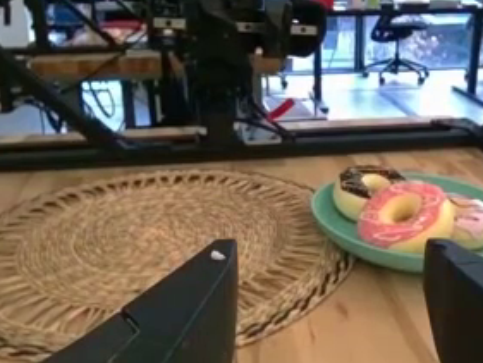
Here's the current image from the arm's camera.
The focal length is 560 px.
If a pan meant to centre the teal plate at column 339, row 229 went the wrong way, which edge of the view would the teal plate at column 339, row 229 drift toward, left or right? Right
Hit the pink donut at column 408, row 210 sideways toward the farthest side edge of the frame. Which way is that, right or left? Left
